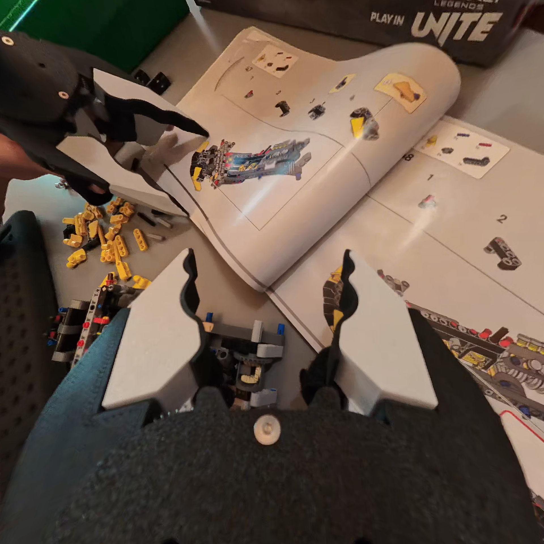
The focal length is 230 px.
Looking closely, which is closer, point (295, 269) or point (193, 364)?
point (193, 364)

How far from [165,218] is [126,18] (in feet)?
0.945

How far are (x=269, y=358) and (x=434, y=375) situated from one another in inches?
4.47

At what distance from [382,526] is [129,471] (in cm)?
4.6

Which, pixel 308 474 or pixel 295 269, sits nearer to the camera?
pixel 308 474

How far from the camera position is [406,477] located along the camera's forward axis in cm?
4.3

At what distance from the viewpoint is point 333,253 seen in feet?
0.579

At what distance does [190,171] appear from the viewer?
0.252 m

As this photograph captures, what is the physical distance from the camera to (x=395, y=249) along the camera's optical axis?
162 millimetres

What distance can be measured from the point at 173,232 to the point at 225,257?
108mm

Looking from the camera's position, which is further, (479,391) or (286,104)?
(286,104)

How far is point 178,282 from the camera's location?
3.99 inches

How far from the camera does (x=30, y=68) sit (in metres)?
0.168

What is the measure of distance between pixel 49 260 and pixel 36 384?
0.544 feet

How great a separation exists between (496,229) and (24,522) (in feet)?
0.739

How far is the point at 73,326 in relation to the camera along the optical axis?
0.220 metres

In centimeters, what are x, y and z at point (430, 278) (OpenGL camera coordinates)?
(10.5, -0.4, -15.1)

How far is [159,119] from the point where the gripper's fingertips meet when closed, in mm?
192

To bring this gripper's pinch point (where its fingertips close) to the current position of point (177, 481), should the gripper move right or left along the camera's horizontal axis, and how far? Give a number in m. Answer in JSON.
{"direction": "left", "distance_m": 0.017}

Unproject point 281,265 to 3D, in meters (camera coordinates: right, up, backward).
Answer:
(0.007, 0.005, -0.171)

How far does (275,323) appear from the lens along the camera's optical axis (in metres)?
0.183

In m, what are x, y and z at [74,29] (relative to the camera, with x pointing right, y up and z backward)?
(-0.244, 0.300, -0.283)

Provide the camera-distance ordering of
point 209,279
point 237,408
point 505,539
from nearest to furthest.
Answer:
1. point 505,539
2. point 237,408
3. point 209,279

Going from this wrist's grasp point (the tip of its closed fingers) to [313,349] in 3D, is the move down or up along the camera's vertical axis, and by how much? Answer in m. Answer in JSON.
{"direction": "down", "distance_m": 0.073}

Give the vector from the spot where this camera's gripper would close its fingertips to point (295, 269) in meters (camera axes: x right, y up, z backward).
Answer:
(0.020, -0.013, -0.032)

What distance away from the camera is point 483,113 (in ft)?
0.545

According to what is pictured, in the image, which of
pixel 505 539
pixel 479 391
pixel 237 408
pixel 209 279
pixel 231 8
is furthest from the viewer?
pixel 231 8
